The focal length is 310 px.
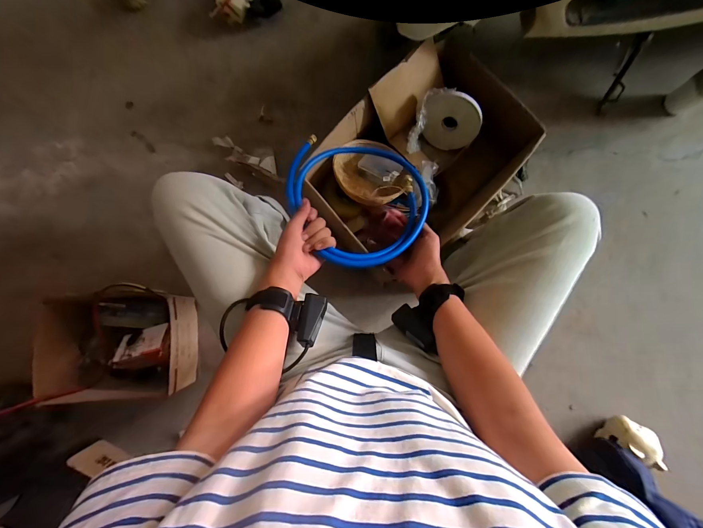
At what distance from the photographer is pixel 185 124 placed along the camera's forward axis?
955 mm

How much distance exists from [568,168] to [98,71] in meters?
1.490

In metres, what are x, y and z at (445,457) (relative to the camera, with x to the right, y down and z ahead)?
(0.066, 0.135, 0.218)

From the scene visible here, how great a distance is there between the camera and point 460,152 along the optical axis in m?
0.886

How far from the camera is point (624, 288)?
94.1 centimetres

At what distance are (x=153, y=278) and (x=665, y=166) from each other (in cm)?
158.5

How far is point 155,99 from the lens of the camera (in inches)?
37.92

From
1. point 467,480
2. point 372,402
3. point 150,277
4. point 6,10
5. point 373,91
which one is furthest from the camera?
point 6,10

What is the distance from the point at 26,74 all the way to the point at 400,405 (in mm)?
1472

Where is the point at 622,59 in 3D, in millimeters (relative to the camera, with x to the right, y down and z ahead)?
(803, -605, 922)

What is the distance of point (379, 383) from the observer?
1.120 feet

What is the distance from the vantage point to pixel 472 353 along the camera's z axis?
0.380 meters

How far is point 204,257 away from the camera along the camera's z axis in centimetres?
43.7

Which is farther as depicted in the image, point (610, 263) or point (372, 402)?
point (610, 263)

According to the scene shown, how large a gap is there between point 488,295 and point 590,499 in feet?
0.876

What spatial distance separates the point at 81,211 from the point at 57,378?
471mm

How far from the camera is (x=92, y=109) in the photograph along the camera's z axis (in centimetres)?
96.0

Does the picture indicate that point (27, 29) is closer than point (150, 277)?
No

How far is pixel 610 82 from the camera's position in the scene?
95.0 cm

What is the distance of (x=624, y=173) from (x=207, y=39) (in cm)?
136.3

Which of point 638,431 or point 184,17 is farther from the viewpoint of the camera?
point 184,17

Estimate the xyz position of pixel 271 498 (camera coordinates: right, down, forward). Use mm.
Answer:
(-45, 131, 174)

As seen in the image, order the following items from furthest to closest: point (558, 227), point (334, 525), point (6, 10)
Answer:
point (6, 10) → point (558, 227) → point (334, 525)
